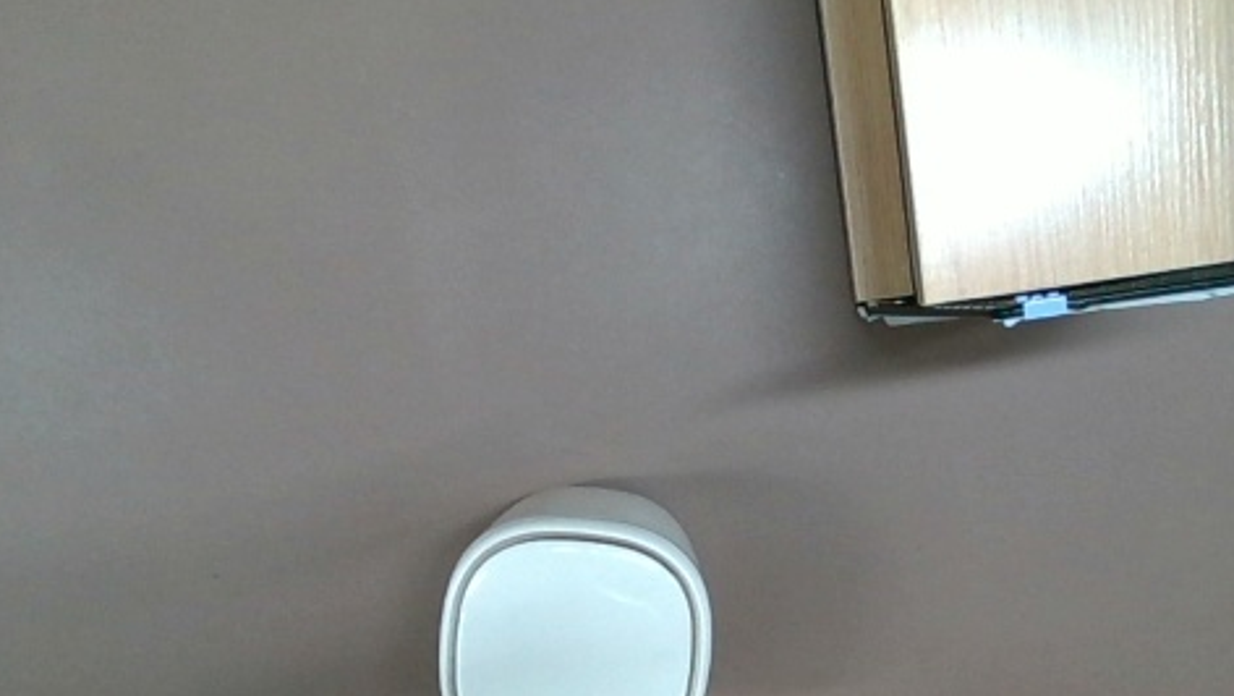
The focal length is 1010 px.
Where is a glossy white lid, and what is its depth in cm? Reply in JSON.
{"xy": [576, 637], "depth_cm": 50.0}
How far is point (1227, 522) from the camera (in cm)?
61.5
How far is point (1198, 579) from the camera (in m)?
0.621
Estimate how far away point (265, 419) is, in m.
0.604
